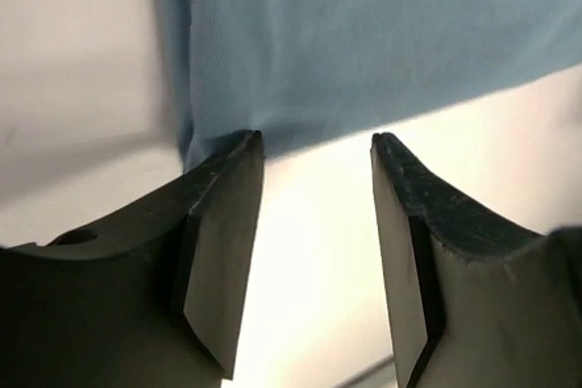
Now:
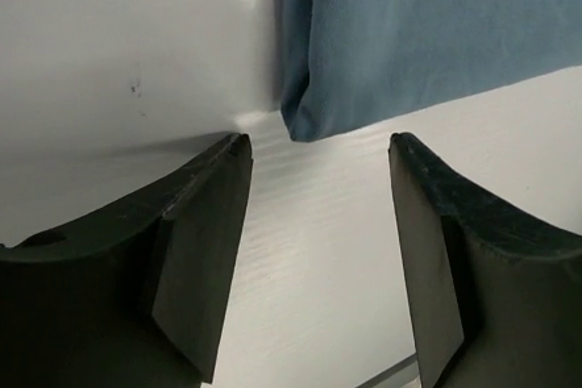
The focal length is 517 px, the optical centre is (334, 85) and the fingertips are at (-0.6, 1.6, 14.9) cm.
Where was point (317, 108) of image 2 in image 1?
[209, 146]
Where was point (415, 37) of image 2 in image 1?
[313, 74]
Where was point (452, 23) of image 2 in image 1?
[354, 58]
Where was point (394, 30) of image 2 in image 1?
[285, 71]
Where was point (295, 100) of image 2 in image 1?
[187, 140]
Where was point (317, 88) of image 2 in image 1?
[203, 131]
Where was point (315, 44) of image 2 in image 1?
[197, 87]
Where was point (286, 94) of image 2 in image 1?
[180, 131]
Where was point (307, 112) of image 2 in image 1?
[196, 153]
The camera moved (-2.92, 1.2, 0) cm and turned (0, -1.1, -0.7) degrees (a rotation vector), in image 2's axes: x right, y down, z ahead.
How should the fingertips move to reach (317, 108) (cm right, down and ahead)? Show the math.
Match in image 1: (209, 146)
Lens distortion: small
With the camera's turn undone = (209, 146) rotated by (0, 1.1, 0.7) degrees = (219, 144)
Parallax in x = 219 - 317 = -98 px
Pixels from centre = 219 - 334 = -115 px
Depth = (focal length * move right - pixels from centre * move ahead) / parallax = (517 * (-2.92) - (-115) * 0) / (-98) = (-1509.64 - 0) / (-98) = -1509.64 / (-98) = 15.4 cm
Right of the camera = (x - centre x) * depth / focal length = (317 - 334) * 15.4 / 517 = -0.5 cm
Down from the camera = (y - centre y) * depth / focal length = (108 - 85) * 15.4 / 517 = 0.7 cm
From the fingertips = (right, down, depth) - fingertips = (-0.5, 0.7, 15.4) - (-0.6, 1.6, 14.9) = (0.1, -0.9, 0.5) cm
Would the fingertips close on that exact spot? maybe
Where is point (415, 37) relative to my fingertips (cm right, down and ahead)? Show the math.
Match in image 1: (313, 74)
Lens distortion: small
With the camera's turn undone = (313, 74) rotated by (0, 1.1, 0.7) degrees = (323, 74)
Parallax in x = 323 - 415 = -92 px
Pixels from centre = 323 - 334 = -11 px
Depth = (focal length * move right - pixels from centre * move ahead) / parallax = (517 * (-2.92) - (-11) * 0) / (-92) = (-1509.64 - 0) / (-92) = -1509.64 / (-92) = 16.4 cm
Right of the camera = (x - centre x) * depth / focal length = (415 - 334) * 16.4 / 517 = 2.6 cm
Down from the camera = (y - centre y) * depth / focal length = (37 - 85) * 16.4 / 517 = -1.5 cm
From the fingertips = (right, down, depth) - fingertips = (2.6, -1.5, 16.4) - (-0.6, 1.6, 14.9) = (3.2, -3.1, 1.5) cm
Would the fingertips close on that exact spot? no
